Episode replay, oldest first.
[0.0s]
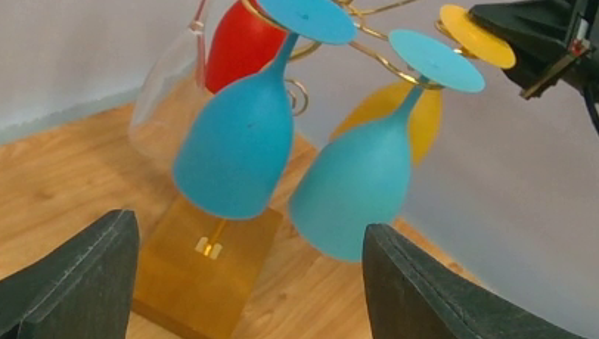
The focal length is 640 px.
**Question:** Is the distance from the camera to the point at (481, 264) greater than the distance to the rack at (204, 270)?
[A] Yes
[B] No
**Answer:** [A]

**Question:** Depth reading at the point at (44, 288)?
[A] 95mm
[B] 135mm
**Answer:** [A]

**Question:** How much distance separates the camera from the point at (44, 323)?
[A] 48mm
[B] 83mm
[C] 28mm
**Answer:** [B]

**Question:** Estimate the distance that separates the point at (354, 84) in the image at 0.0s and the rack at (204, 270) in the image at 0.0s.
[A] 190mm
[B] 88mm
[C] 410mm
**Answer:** [C]

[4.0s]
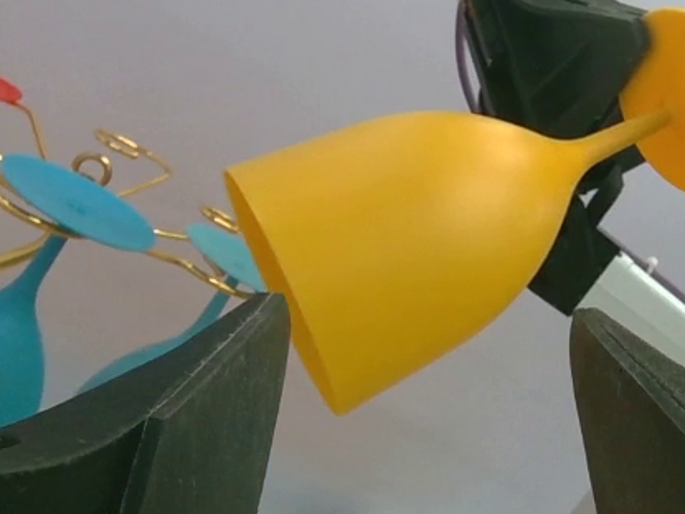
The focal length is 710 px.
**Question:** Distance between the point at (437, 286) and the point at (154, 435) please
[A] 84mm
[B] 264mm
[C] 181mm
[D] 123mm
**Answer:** [D]

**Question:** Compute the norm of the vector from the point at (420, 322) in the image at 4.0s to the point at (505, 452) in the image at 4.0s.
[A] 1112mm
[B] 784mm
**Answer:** [B]

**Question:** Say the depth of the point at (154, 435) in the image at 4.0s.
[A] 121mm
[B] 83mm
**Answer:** [B]

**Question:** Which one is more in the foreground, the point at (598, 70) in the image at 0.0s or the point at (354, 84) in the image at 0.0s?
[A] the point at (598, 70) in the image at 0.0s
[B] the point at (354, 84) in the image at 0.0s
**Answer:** [A]

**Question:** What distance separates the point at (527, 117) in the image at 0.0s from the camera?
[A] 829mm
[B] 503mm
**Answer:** [A]

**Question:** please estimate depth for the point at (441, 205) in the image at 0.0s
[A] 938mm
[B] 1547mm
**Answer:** [A]

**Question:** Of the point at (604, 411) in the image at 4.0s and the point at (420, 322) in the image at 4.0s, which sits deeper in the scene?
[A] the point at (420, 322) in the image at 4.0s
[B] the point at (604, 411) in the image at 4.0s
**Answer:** [A]

